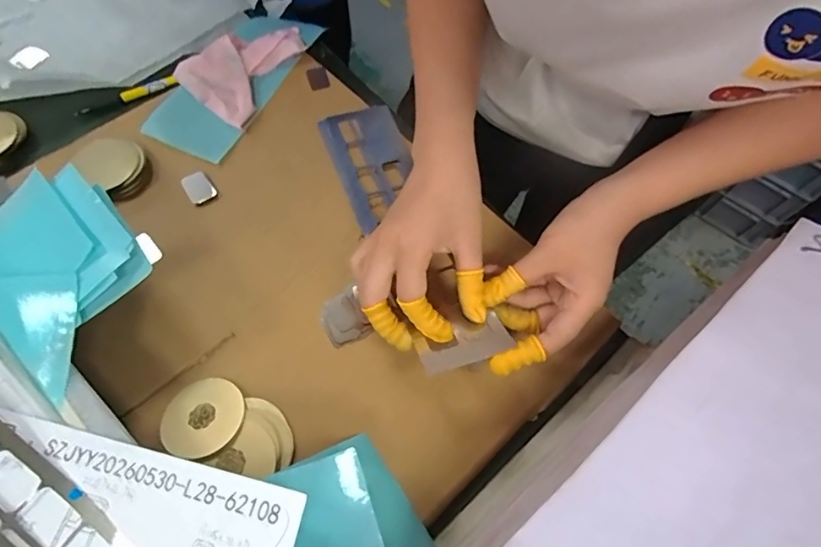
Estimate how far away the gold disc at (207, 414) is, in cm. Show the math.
Edge pixels: (161, 418), (244, 418)
Real size ≈ 6.1 cm
Size in pixels = 244 - 161 = 83 px
Focal length ≈ 480 px
Depth = focal length * real size / size in pixels = 480 * 6.1 / 83 = 35.3 cm
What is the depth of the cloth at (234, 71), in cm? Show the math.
Edge pixels: (296, 27), (223, 120)
Real size ≈ 12.7 cm
Size in pixels = sqrt((296 - 223)^2 + (120 - 27)^2) = 118 px
Depth = focal length * real size / size in pixels = 480 * 12.7 / 118 = 51.7 cm
